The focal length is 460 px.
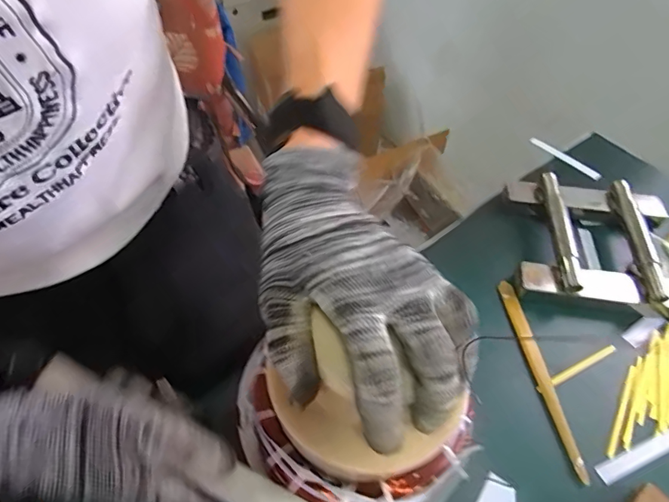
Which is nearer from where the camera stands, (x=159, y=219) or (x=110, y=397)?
(x=110, y=397)

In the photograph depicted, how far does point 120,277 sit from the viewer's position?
34.4 centimetres

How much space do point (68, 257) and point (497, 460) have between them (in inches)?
16.25

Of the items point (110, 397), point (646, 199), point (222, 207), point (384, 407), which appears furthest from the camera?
point (646, 199)

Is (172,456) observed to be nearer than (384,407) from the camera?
No

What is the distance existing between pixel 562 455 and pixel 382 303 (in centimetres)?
34.7

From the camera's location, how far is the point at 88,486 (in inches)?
9.36

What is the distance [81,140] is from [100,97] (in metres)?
0.023

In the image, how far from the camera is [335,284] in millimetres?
221

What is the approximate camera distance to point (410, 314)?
21.4 centimetres

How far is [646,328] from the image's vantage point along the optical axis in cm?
53.9

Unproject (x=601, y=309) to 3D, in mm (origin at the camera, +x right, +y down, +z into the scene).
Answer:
(313, 69, 565)

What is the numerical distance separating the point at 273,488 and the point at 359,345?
116mm

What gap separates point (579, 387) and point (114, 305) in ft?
1.502

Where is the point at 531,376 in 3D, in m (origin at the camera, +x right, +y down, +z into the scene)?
(0.203, 0.130, 0.493)

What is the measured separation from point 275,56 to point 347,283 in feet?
4.917

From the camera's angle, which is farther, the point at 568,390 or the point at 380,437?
the point at 568,390

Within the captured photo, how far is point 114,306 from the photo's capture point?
346 millimetres

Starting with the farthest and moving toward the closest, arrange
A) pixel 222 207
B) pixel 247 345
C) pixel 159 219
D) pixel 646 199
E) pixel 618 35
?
pixel 618 35, pixel 646 199, pixel 247 345, pixel 222 207, pixel 159 219

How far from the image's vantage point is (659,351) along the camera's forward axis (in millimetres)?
523

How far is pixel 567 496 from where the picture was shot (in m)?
0.429

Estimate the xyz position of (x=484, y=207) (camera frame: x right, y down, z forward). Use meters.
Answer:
(0.213, -0.063, 0.677)

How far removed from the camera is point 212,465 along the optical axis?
0.251m
